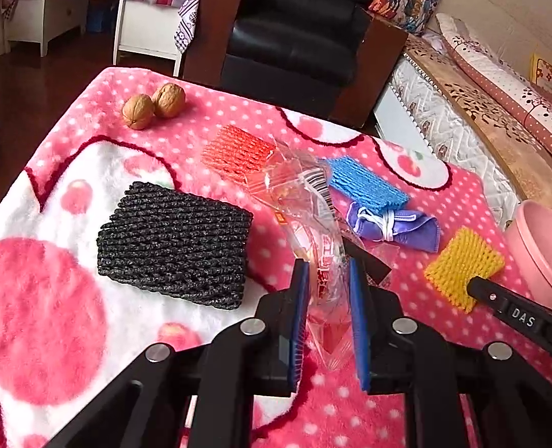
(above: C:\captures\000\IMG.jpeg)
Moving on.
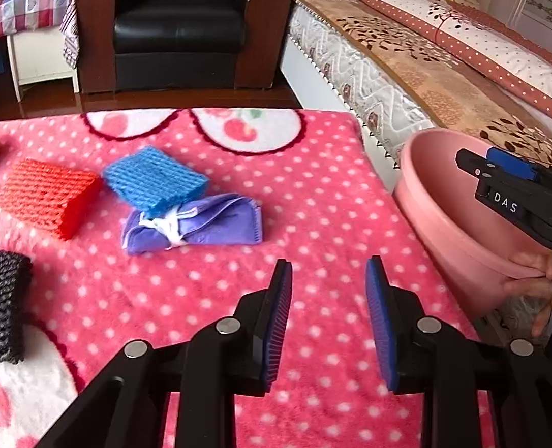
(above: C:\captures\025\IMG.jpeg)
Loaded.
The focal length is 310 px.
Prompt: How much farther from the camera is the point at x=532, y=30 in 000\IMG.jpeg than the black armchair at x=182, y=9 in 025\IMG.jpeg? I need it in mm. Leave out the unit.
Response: 302

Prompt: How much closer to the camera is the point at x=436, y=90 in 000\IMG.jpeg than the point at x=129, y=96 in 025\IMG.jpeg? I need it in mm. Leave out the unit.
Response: 282

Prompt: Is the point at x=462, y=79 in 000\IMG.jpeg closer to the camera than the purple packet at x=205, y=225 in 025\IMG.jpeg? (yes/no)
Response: No

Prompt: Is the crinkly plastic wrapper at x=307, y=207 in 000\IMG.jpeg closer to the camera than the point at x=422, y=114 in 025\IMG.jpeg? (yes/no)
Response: Yes

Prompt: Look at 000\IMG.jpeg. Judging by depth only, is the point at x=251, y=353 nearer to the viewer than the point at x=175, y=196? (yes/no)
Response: Yes

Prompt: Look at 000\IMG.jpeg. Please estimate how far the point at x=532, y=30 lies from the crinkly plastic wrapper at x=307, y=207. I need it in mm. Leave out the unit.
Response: 2542

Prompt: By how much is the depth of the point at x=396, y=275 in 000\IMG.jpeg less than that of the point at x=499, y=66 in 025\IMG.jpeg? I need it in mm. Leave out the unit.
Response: 290

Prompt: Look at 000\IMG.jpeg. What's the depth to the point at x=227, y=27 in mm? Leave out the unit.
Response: 1109

